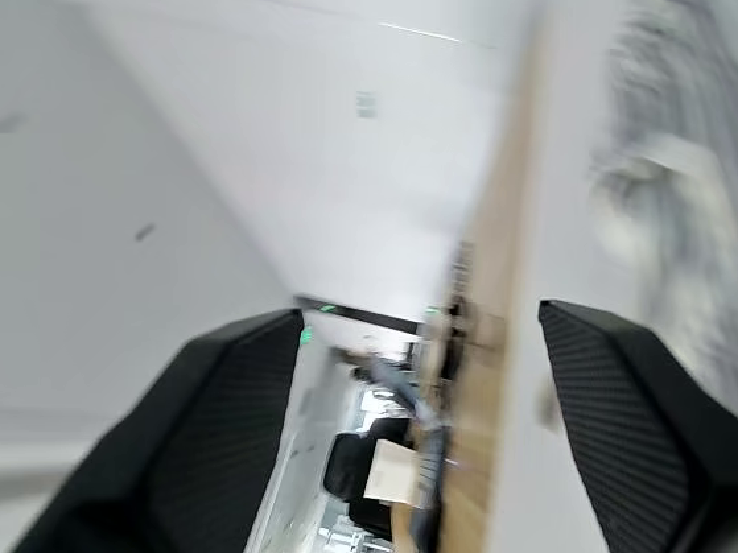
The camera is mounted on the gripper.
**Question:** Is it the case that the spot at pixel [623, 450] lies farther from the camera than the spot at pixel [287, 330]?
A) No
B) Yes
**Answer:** A)

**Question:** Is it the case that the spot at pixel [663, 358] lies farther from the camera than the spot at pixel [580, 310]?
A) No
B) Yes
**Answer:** A)

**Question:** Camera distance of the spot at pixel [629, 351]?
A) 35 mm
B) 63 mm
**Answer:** B)

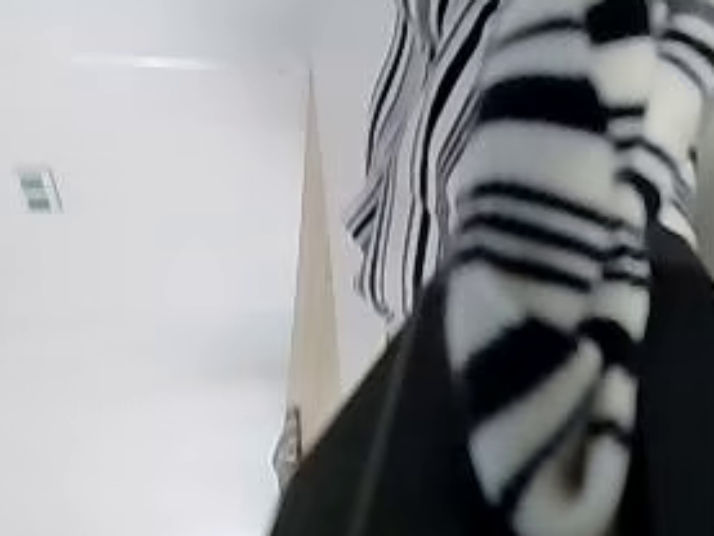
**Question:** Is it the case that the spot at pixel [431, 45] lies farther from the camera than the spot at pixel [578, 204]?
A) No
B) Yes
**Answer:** B)

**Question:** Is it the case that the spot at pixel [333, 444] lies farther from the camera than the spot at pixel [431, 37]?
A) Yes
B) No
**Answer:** B)

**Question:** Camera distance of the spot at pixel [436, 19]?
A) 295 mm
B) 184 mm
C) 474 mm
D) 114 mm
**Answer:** B)

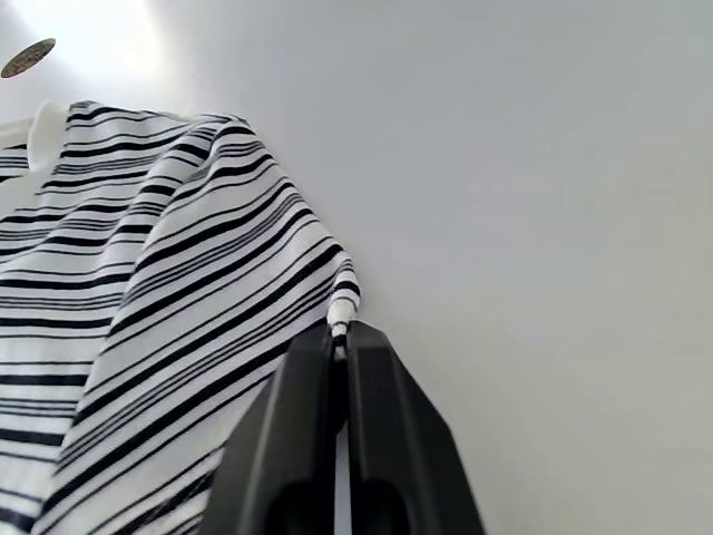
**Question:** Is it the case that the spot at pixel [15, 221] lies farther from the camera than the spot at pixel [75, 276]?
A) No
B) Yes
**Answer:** B)

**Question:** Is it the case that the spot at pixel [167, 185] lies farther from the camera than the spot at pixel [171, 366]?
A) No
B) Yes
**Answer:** B)

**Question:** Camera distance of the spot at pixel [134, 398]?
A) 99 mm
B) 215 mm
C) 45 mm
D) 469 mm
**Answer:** A)

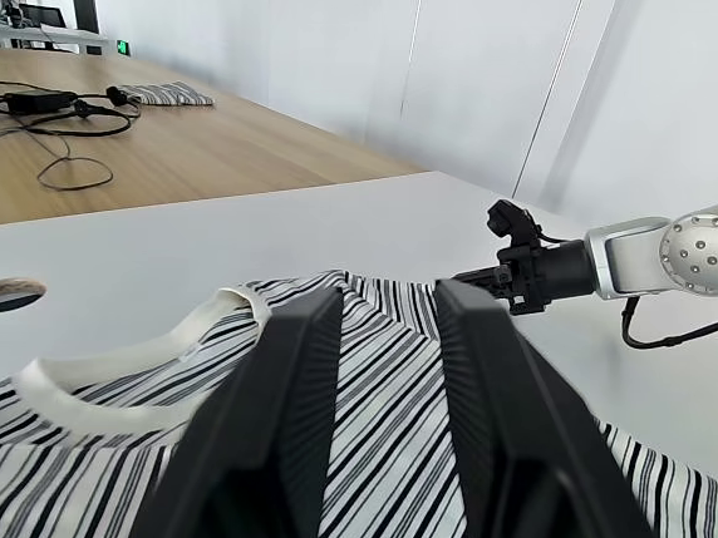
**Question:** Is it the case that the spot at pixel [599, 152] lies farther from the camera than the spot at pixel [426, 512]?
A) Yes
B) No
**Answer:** A)

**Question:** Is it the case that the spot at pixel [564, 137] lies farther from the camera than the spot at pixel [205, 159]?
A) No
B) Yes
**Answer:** B)

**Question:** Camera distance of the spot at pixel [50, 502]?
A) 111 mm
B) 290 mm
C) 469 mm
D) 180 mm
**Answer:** D)

